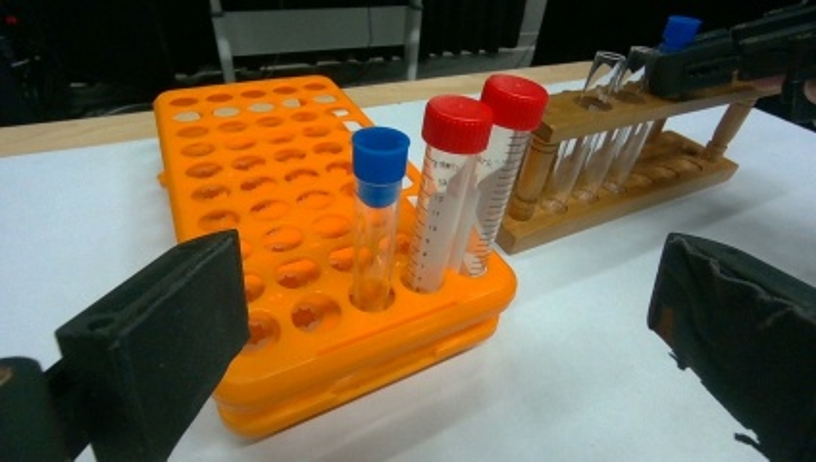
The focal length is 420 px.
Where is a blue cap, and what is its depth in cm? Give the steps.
Location: (382, 143)
Opposite edges: (381, 128), (381, 206)
Size in the image = 206 - 128 = 78 px
Actual size: about 2.3 cm
Depth = focal length * actual size / size in the image = 420 * 2.3 / 78 = 12.4 cm
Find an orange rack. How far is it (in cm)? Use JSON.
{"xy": [256, 178], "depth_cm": 21.8}
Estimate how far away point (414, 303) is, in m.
0.161
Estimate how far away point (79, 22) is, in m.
1.429
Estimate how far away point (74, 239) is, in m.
0.238
